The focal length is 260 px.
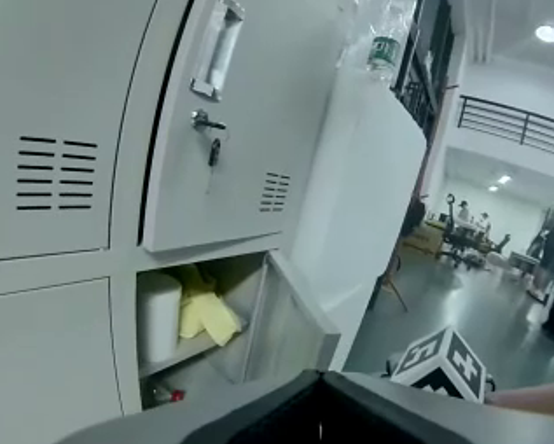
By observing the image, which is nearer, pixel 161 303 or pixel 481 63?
pixel 161 303

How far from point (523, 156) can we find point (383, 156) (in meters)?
5.721

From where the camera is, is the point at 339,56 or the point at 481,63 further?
the point at 481,63

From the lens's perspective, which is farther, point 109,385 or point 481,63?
point 481,63

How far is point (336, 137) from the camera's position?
0.475 metres

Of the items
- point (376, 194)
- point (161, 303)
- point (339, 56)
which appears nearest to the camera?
point (161, 303)

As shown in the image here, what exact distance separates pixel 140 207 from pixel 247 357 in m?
0.424

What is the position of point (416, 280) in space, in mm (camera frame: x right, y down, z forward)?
(1506, 628, 2555)

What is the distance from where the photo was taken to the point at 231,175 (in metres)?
0.333

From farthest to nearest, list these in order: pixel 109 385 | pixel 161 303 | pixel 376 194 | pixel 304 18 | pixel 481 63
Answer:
pixel 481 63 → pixel 376 194 → pixel 161 303 → pixel 304 18 → pixel 109 385

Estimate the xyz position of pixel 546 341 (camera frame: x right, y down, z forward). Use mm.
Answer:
(2674, 1181, 1676)

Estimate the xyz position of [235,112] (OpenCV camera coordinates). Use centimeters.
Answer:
(-5.1, -12.9, 30.4)

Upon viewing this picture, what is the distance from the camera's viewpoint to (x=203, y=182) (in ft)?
0.981

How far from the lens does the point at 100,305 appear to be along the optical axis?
258 millimetres

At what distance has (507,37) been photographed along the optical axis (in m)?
3.485

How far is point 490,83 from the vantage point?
161.90 inches

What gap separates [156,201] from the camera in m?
0.257

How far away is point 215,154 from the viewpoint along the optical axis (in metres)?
0.250

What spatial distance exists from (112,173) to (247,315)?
1.465 ft

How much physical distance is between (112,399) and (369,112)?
0.625 metres

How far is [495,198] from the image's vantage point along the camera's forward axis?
4112 millimetres

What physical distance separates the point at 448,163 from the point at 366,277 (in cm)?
518.2

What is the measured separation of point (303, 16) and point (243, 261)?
0.468m
